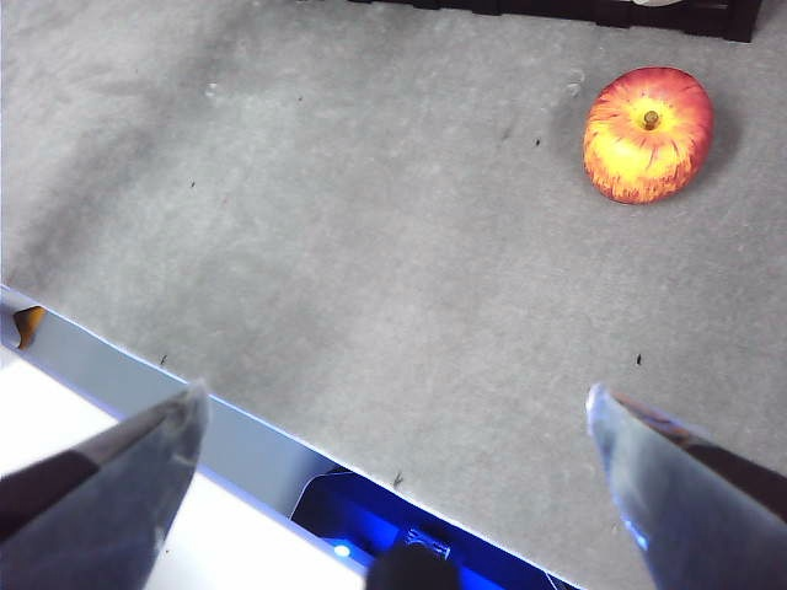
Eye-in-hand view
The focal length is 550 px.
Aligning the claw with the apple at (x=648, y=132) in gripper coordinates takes 13 centimetres right and 4 centimetres up.
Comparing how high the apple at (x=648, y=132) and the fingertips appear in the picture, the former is higher.
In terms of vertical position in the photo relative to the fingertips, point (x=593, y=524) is further down.
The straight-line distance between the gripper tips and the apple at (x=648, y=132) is 24 centimetres.
